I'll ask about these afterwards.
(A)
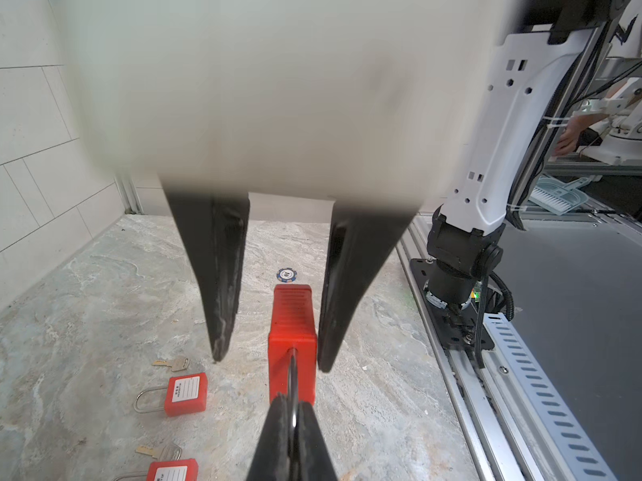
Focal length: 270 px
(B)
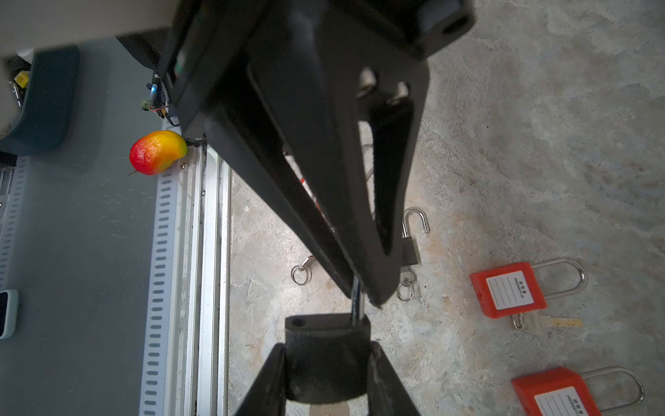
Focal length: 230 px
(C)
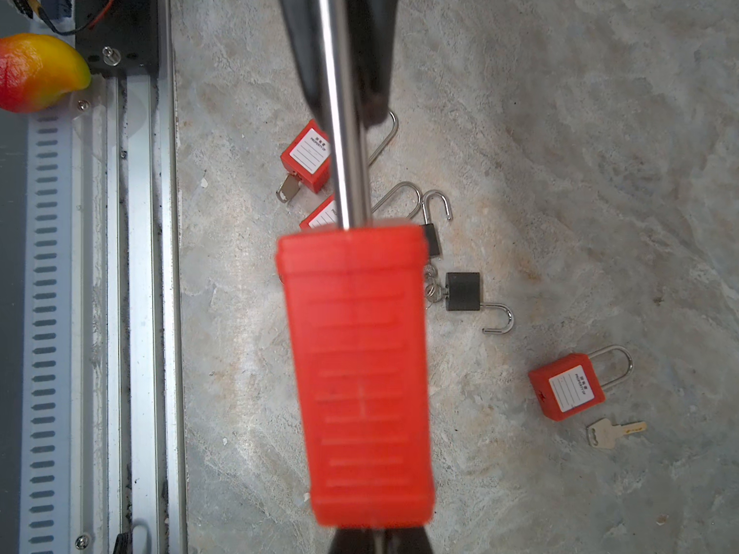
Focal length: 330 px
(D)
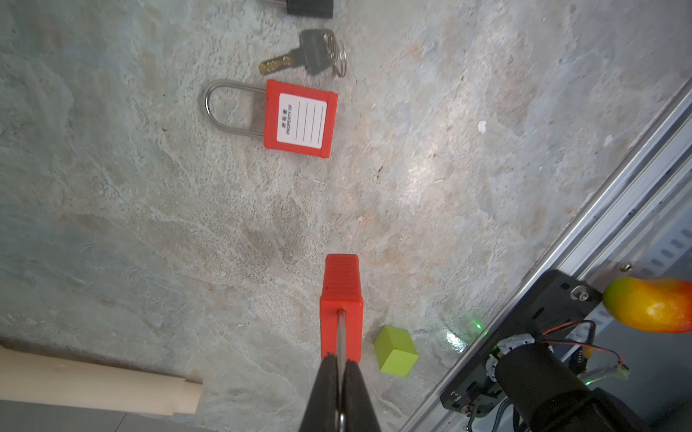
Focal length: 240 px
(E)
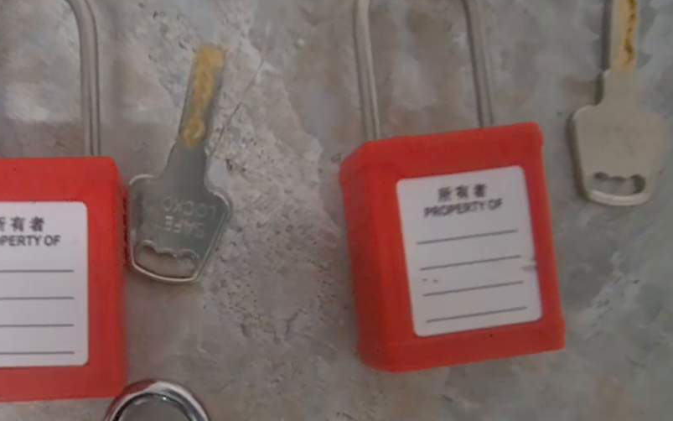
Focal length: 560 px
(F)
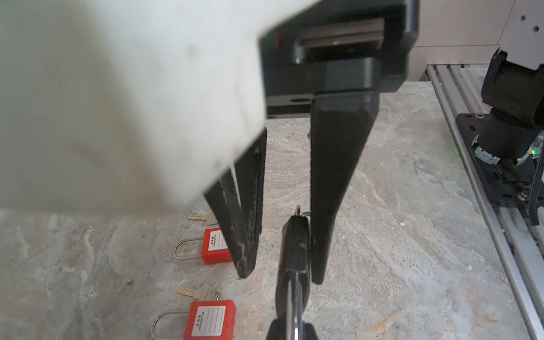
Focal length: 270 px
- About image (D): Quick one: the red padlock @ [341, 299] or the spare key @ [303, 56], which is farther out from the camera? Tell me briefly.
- The spare key lies farther out.
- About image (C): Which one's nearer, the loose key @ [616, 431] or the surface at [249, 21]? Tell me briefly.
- The loose key @ [616, 431].
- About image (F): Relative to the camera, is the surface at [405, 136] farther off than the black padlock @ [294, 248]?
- Yes
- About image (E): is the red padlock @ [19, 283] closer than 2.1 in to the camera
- No
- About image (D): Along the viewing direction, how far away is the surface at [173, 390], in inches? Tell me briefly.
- 9.7 in from the camera.
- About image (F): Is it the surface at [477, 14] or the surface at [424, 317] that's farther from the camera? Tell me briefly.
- Probably the surface at [477, 14].
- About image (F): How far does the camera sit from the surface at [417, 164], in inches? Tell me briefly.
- Its depth is about 16.3 in.
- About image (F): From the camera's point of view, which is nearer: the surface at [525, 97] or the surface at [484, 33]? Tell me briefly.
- That would be the surface at [525, 97].
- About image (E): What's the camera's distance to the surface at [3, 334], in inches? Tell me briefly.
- Its depth is about 3.9 in.
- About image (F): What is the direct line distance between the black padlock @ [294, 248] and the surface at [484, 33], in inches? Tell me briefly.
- I get 28.4 in.
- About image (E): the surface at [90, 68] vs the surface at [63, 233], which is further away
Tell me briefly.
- The surface at [90, 68] is farther.
